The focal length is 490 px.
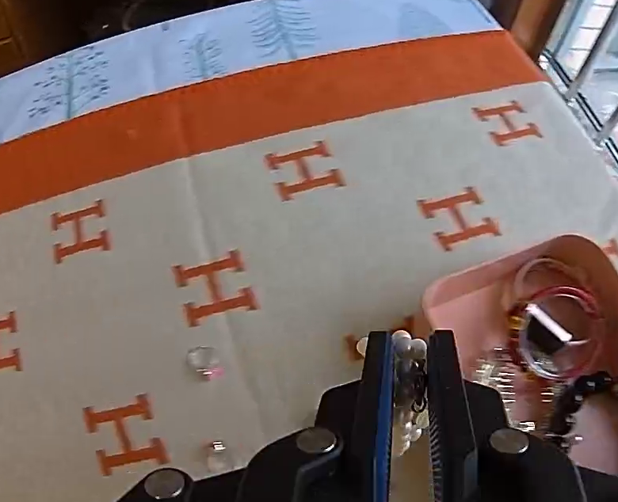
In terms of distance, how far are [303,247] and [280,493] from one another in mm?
257

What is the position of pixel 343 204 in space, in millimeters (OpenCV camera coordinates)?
(24, -32, 338)

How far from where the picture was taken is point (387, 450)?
0.268ft

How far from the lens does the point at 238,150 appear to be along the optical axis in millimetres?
361

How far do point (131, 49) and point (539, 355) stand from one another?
1.431 ft

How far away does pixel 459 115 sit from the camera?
0.375m

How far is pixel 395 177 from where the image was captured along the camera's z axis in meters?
0.348

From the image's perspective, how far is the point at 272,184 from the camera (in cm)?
34.6

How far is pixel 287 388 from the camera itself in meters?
0.282

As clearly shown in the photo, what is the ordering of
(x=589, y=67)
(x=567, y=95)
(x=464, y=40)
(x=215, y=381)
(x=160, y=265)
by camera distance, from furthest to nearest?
1. (x=567, y=95)
2. (x=589, y=67)
3. (x=464, y=40)
4. (x=160, y=265)
5. (x=215, y=381)

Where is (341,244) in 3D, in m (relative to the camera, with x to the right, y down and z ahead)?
(0.022, -0.004, 0.324)

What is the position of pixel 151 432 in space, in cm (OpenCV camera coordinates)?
(-9.8, 10.8, 27.0)

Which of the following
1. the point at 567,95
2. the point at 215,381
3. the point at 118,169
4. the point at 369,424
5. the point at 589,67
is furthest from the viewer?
the point at 567,95

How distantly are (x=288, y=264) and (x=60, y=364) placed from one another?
170 mm

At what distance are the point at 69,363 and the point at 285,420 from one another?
0.147 m

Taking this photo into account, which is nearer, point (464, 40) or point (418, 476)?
point (418, 476)

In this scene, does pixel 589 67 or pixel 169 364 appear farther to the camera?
pixel 589 67

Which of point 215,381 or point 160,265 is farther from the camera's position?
point 160,265

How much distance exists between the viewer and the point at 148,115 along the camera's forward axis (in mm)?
379

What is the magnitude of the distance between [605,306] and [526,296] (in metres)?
0.062

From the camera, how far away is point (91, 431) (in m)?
0.270

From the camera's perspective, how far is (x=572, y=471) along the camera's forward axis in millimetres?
64

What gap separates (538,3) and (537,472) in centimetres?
94.8
